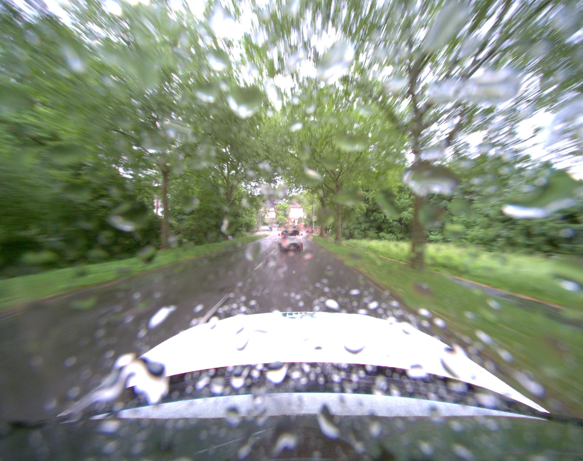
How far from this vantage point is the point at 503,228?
21.9 m

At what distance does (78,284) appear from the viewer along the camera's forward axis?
5.57 metres

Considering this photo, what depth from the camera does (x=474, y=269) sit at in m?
12.9

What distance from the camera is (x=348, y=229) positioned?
46.5 m

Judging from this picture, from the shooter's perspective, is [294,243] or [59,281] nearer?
[59,281]

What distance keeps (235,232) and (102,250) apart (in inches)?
997

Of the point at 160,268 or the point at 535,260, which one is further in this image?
the point at 535,260

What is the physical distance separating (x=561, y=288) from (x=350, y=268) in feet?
27.6

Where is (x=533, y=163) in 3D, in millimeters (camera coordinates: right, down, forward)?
(10249, -2808, 9384)

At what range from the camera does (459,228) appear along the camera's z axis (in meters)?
28.1

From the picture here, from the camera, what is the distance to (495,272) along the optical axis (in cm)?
1172

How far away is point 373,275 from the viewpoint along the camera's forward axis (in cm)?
671

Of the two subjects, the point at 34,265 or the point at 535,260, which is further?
the point at 535,260

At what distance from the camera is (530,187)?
2119cm

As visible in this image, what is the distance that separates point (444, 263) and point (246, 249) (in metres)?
14.2

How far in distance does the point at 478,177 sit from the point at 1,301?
17.3 m

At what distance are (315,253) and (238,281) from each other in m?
7.78

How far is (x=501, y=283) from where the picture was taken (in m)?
10.6

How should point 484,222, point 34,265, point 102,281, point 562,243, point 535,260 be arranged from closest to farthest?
1. point 102,281
2. point 34,265
3. point 535,260
4. point 562,243
5. point 484,222

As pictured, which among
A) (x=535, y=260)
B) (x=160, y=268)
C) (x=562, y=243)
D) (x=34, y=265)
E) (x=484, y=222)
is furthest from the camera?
(x=484, y=222)

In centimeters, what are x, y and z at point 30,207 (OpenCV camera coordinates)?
(-1395, -111, 1150)

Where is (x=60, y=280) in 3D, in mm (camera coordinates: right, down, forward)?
(-6387, 1370, 5932)

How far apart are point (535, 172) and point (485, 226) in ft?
62.2
